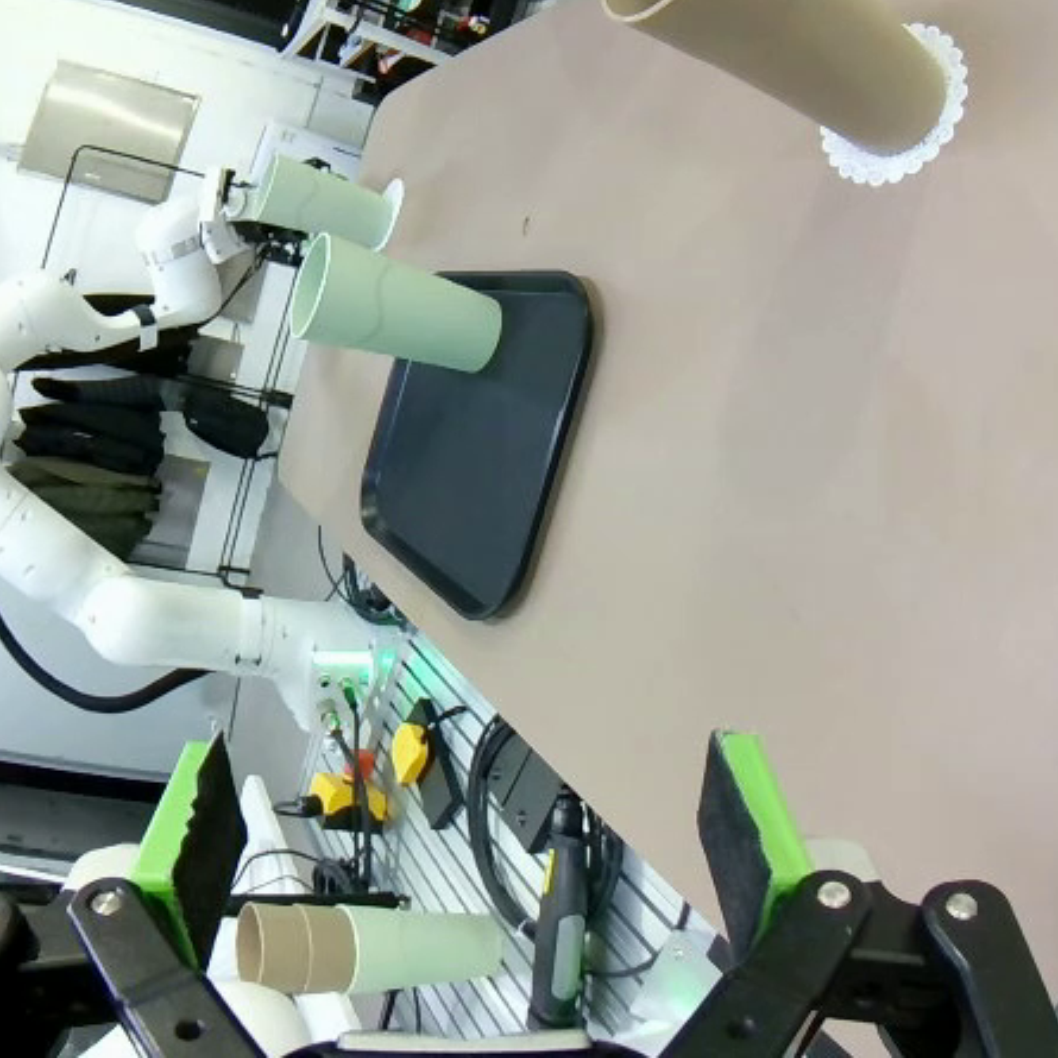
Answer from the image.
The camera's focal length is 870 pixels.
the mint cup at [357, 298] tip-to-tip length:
175 millimeters.
